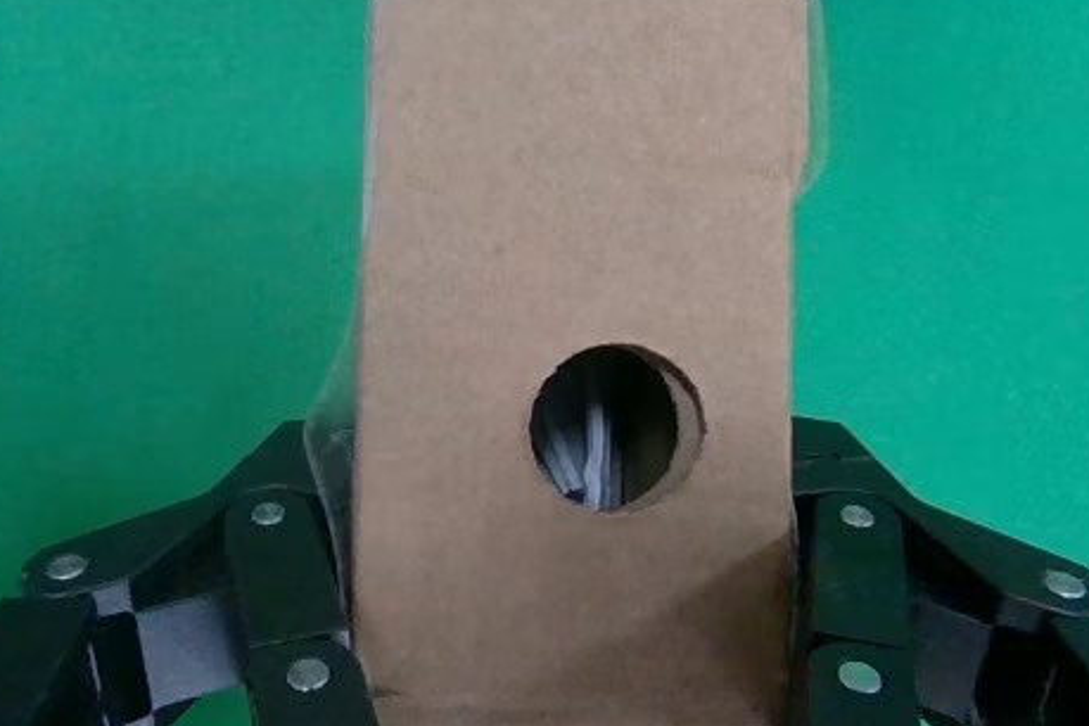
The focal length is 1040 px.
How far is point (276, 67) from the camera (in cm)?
36.2
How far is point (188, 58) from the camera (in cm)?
36.3
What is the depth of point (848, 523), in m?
0.12
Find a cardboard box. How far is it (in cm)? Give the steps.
Location: (535, 625)
Edges: (362, 300), (789, 317)
Span in pixels = sqrt((789 - 362)^2 + (317 - 300)^2) = 427 px
True span: about 4.9 cm
Depth = focal length * true span / span in pixels = 1040 * 4.9 / 427 = 11.9 cm
